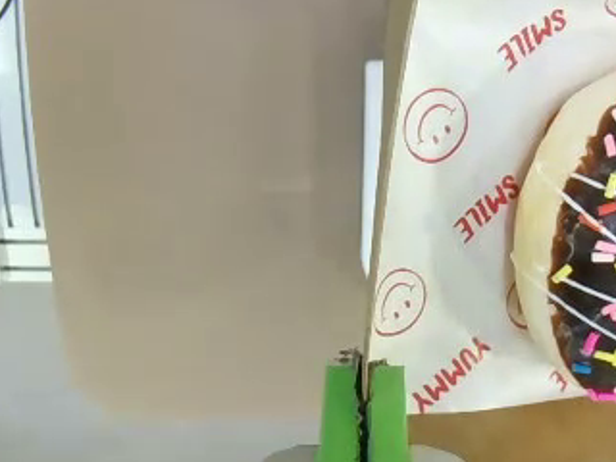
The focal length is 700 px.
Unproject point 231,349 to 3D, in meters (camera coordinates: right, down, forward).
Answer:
(-0.061, 0.095, 0.552)

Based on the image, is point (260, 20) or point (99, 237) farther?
point (99, 237)

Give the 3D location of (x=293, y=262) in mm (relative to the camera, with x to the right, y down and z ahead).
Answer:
(-11, 24, 525)

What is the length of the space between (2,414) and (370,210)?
150.6cm

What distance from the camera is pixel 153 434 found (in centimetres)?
165.8

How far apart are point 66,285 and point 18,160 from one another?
176 millimetres

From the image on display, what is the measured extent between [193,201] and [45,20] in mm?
171

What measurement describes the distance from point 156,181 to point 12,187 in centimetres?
23.1

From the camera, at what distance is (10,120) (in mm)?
624

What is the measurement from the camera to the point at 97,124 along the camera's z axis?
1.597 feet

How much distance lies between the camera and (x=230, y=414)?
0.575m

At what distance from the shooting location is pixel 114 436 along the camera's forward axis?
1.664 m

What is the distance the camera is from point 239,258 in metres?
0.524

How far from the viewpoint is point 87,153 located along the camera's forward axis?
49.4 cm

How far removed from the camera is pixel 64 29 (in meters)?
0.462

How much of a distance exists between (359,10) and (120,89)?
17.6 cm

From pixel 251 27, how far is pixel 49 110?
16.0 cm

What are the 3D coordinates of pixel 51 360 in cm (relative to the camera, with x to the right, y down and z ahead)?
(-62.2, 31.4, 159.5)

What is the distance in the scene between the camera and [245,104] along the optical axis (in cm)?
48.3
